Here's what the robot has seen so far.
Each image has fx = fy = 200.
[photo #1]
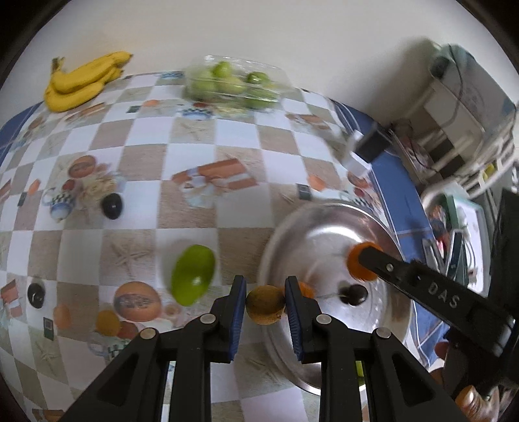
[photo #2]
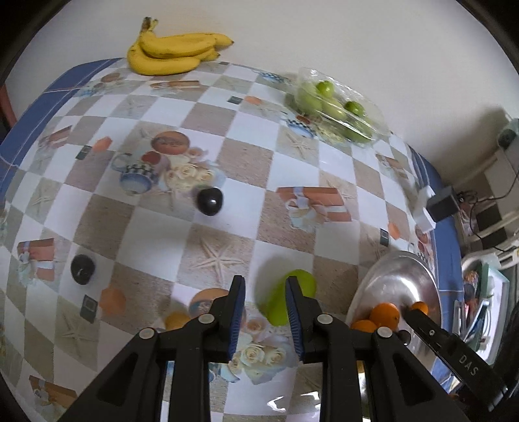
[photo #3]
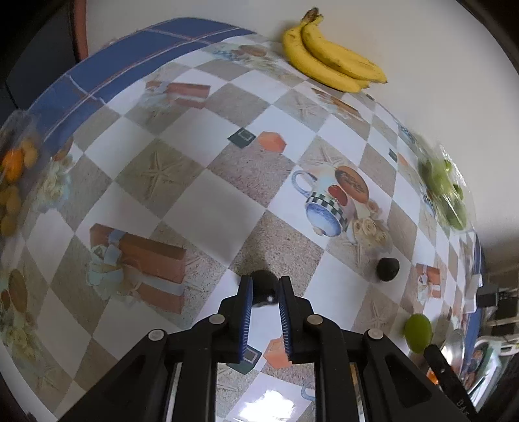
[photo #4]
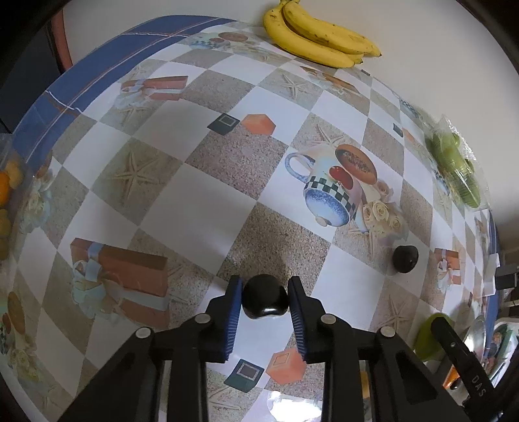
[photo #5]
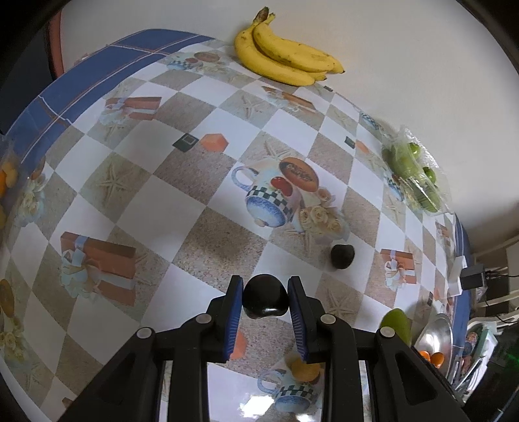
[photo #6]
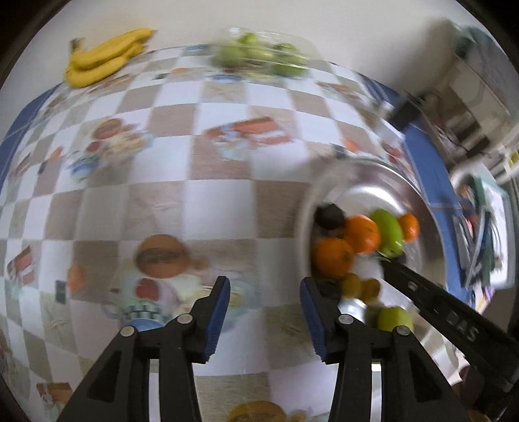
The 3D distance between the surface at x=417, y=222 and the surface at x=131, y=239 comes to 349mm.
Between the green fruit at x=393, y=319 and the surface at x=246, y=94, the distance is 332mm.
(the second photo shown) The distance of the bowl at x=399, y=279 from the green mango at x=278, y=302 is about 196mm.
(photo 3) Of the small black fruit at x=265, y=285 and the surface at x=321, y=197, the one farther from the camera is the surface at x=321, y=197.
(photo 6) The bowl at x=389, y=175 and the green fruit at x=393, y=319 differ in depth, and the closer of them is the green fruit.
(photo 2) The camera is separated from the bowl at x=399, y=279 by 231mm.
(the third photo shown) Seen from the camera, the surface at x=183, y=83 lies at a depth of 190mm.
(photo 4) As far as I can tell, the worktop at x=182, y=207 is 134mm from the camera.
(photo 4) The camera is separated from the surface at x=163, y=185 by 135mm.
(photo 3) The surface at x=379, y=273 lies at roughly 183mm from the camera.
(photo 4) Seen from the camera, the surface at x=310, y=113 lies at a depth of 182mm.
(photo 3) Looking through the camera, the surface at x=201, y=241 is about 151mm away.
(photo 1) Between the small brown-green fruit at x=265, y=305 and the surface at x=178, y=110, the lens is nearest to the small brown-green fruit at x=265, y=305.
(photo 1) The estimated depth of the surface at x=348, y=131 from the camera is 389mm.
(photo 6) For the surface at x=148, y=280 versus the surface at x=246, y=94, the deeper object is the surface at x=246, y=94.
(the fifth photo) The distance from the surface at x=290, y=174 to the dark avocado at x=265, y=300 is 156mm.
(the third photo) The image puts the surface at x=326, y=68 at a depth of 243mm.
